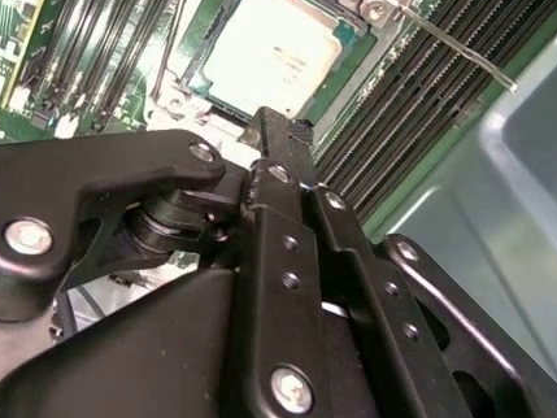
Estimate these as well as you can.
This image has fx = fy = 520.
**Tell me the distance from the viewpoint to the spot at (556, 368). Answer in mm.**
I'd say 152 mm.

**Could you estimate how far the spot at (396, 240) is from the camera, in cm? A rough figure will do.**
It's 13 cm away.

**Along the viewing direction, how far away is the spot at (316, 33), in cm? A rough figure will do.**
The depth is 19 cm.

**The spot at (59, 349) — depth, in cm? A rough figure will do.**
I'd estimate 6 cm.

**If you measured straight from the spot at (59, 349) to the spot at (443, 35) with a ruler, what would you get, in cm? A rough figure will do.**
Best guess: 18 cm.

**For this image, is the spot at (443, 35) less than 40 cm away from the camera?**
yes

